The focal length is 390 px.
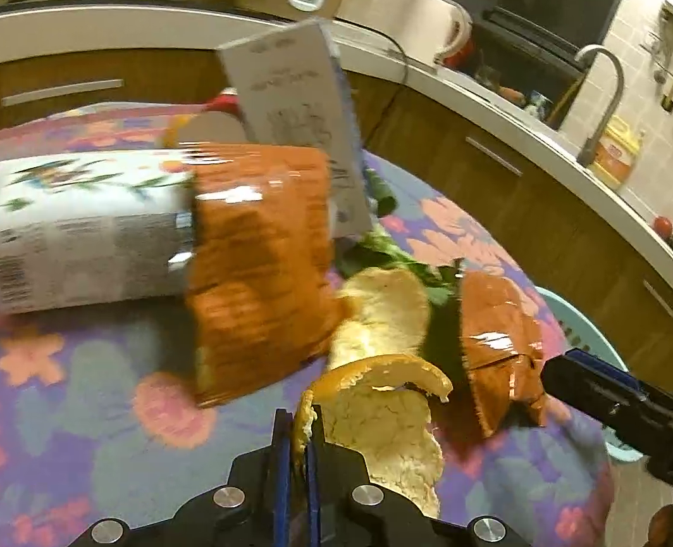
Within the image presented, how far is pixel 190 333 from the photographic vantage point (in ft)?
0.552

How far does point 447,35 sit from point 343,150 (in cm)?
99.9

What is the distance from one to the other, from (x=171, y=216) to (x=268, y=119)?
3.38 inches

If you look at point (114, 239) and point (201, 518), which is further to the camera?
point (114, 239)

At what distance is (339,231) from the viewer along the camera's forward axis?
23.9 centimetres

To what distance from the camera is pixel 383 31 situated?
121.2 centimetres

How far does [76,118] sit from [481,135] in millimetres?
772

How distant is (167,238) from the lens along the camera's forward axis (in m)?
0.144

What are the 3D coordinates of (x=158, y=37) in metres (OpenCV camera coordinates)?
(-0.198, -0.288, 0.364)

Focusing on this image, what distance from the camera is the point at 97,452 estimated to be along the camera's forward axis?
0.111 meters

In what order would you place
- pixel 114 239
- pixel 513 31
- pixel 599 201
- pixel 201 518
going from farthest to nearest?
1. pixel 513 31
2. pixel 599 201
3. pixel 114 239
4. pixel 201 518

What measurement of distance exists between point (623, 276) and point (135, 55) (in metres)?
0.945

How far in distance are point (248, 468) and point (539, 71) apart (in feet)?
5.000

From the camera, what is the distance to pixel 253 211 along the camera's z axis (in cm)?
13.9

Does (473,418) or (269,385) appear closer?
(269,385)

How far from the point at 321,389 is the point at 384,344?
2.39 inches

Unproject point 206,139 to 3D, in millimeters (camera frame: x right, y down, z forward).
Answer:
(-72, -78, 204)

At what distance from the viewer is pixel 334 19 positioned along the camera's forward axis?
860 millimetres

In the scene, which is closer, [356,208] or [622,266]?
[356,208]

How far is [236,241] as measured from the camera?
137 mm

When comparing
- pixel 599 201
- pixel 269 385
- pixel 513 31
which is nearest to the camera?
pixel 269 385

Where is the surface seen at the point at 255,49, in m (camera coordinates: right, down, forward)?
(-0.037, -0.113, 0.168)

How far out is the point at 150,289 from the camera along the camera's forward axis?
0.158m
